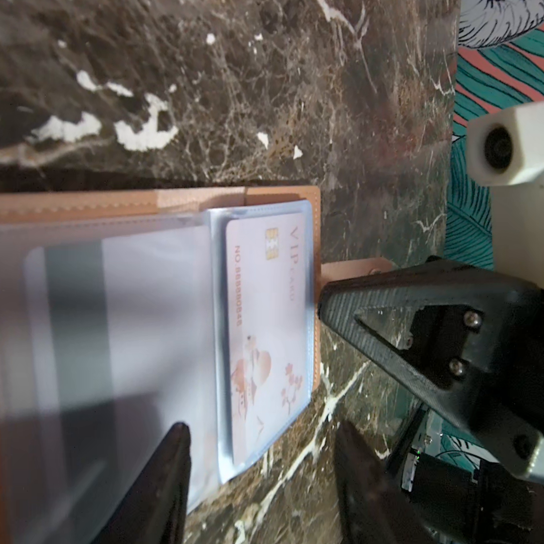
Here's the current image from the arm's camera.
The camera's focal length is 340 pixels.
Question: Tracing a straight line with your finger from the stripe card @ x=79, y=321 toward the VIP card @ x=269, y=321, do you move left or right?
Answer: right

Question: To move the view from the stripe card @ x=79, y=321 over to the VIP card @ x=269, y=321, should the camera pan right or left?
Answer: right

